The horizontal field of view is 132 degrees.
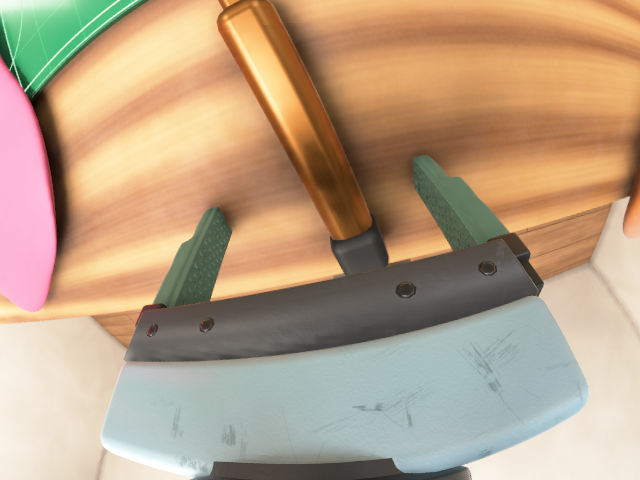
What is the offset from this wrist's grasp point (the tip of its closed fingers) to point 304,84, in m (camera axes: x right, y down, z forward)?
(-0.004, -0.036, -0.054)

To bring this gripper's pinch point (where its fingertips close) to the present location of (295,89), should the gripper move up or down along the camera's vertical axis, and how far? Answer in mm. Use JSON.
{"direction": "up", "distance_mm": 34}

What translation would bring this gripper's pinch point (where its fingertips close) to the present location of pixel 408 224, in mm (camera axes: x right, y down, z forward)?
(57, 15, 14)

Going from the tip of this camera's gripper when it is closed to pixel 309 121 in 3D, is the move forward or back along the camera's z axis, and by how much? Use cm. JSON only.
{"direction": "back", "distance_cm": 4.6}

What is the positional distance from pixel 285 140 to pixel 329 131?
1.9cm

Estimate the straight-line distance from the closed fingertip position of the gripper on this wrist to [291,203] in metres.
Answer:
0.014

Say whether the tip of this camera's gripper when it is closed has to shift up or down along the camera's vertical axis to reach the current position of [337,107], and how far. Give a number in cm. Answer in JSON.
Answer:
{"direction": "up", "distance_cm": 3.8}

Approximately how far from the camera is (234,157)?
5.29 inches

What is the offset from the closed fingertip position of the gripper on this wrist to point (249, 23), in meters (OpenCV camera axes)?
(-0.024, -0.055, -0.073)

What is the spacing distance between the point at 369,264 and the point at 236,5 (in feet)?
0.453

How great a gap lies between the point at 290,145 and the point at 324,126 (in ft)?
0.053

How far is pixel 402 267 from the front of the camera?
0.065 meters

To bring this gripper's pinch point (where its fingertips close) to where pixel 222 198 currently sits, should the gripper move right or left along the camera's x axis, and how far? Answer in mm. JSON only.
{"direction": "left", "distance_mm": 53}

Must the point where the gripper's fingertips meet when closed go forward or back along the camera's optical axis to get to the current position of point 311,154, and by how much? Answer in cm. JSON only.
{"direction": "back", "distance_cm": 3.7}

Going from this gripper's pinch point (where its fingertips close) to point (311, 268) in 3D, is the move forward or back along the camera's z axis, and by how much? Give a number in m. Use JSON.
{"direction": "forward", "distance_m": 0.034}

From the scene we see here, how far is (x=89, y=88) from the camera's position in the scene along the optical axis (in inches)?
3.88

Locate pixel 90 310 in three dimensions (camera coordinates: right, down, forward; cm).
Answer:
(-24.7, 7.6, 22.0)

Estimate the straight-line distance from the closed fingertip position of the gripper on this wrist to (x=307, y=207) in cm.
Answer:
0.9

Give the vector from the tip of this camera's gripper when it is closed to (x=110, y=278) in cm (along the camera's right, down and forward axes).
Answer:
(-17.7, 5.7, 3.8)

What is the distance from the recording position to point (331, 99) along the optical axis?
0.388ft
